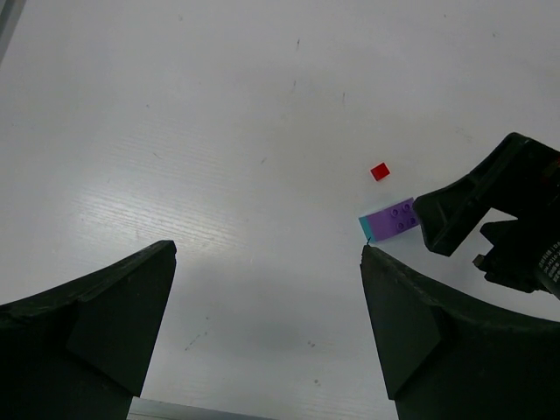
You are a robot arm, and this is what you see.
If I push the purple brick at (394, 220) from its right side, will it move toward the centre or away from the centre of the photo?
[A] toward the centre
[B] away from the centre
[A] toward the centre

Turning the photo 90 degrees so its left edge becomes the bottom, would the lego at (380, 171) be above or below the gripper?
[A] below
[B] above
[B] above

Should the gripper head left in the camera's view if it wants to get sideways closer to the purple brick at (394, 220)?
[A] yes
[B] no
[B] no

